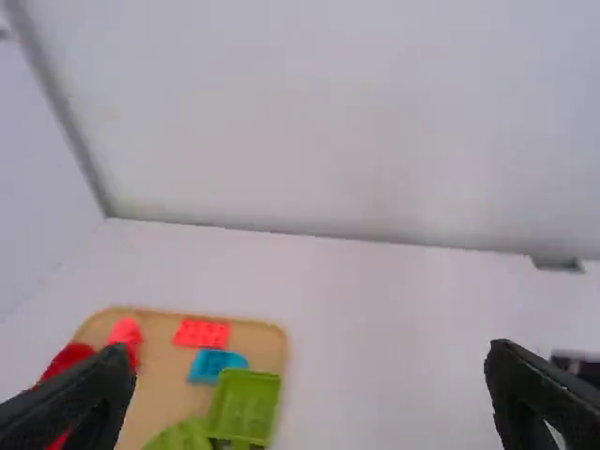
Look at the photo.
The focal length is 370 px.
Q: How much distance separates the camera from the green block at [246, 406]? Use a full sentence.
A: The green block at [246, 406] lies at roughly 0.360 m from the camera.
Q: Give the depth of the red brick at [202, 332] relative to the camera. Use a full sentence.
A: The camera is separated from the red brick at [202, 332] by 0.450 m.
Q: Depth to the wooden tray at [155, 404], please. Tell me briefly.
A: The depth at the wooden tray at [155, 404] is 0.389 m.
Q: Estimate how far from the lens the point at [193, 388] is. Use a full sentence.
A: The distance between the lens and the point at [193, 388] is 0.401 m.
Q: How far away from the viewer does the point at [484, 330] sit? Tell me briefly.
A: The depth at the point at [484, 330] is 0.449 m.
Q: Can you tell how far the point at [183, 143] is from the camera? Use a full sentence.
A: The distance between the lens and the point at [183, 143] is 0.570 m.
Q: camera to the point at [343, 302] distance pls
Use a full sentence.
A: From where the picture was taken, the point at [343, 302] is about 0.493 m away.
Q: Is the point at [160, 187] more remote from the camera than the point at [289, 350]? (Y/N)
A: Y
